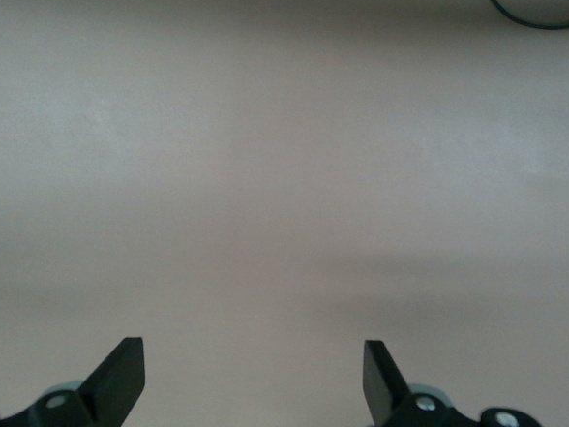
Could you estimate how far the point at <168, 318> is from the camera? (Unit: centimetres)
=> 57 centimetres
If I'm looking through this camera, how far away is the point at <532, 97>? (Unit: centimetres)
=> 57 centimetres
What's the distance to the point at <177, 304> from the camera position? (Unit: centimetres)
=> 57 centimetres
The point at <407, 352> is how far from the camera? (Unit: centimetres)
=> 60 centimetres
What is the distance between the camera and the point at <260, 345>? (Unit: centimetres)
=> 59 centimetres
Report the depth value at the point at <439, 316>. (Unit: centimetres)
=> 60 centimetres
